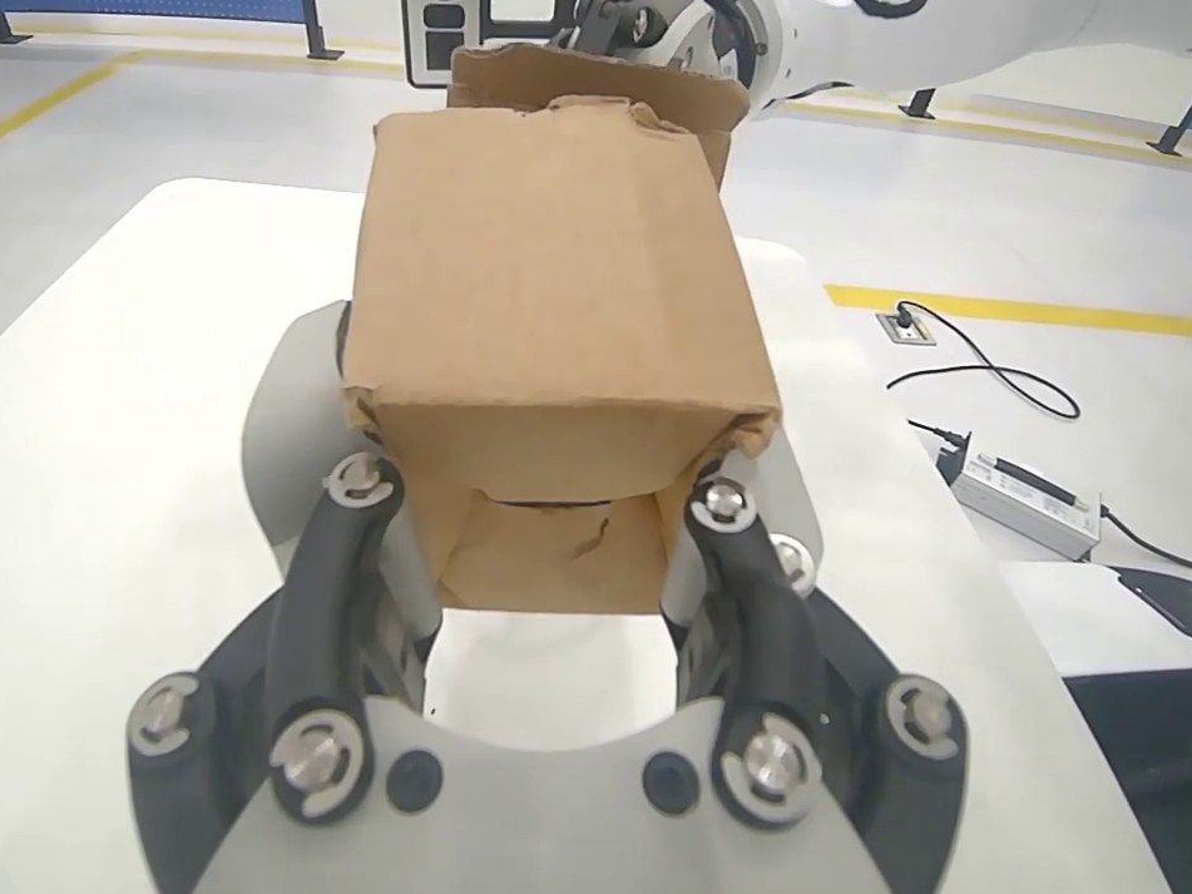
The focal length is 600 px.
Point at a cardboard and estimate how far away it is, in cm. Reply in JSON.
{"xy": [555, 346], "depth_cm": 9.8}
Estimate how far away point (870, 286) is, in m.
1.722
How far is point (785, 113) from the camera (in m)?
2.747
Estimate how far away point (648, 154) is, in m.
0.125
